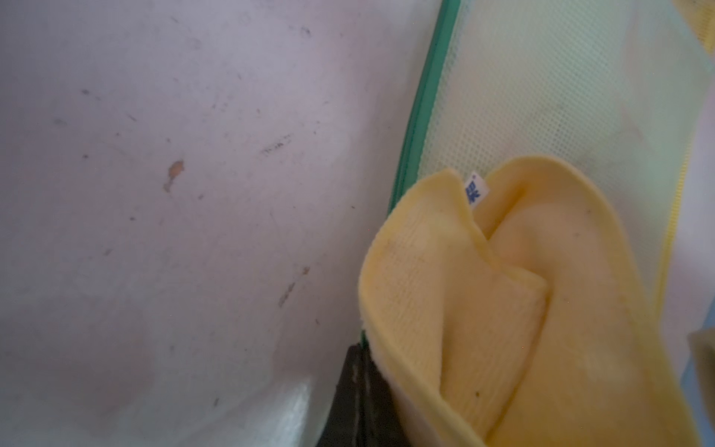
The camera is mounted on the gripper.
### Depth reading at the spot at pixel (76, 382)? Tell me briefly.
Depth: 7.7 cm.

### Estimate how far from the lens the spot at pixel (254, 325) is. Tell me briefly.
Around 9.5 cm.

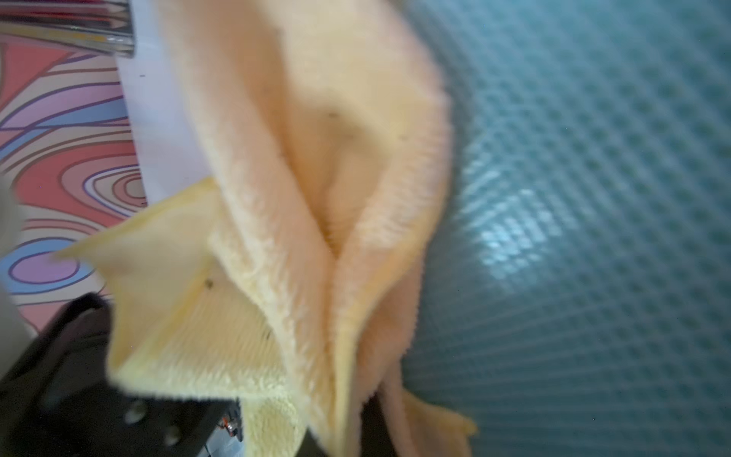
### Depth reading at the spot at pixel (90, 117)? Tell me briefly.
Depth: 35.7 cm.

### Estimate how far from the lens the spot at pixel (638, 151) is. Tell me briefly.
Around 4.2 cm.

